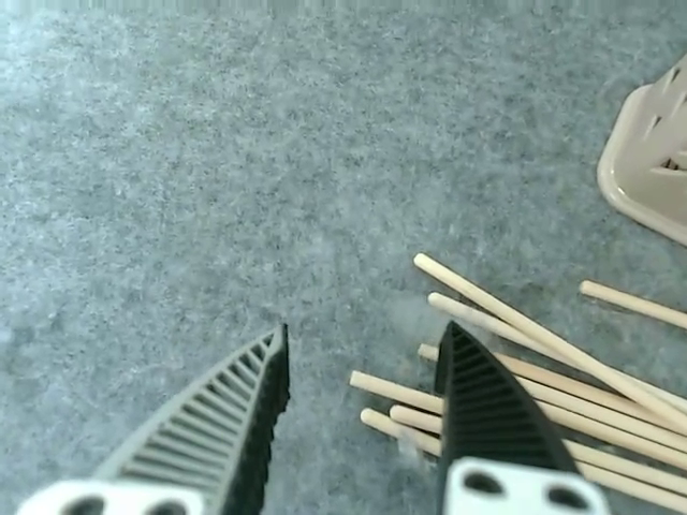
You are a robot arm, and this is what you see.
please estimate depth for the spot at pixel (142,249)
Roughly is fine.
7 inches

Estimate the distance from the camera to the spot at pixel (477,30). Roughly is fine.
8 inches

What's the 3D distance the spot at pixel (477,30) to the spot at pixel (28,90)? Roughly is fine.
7 inches

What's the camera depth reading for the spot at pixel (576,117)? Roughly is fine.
8 inches

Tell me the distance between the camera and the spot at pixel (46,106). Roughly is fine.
7 inches

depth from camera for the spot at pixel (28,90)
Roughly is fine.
7 inches

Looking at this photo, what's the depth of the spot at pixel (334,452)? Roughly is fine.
7 inches

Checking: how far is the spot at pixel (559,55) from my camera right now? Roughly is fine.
8 inches

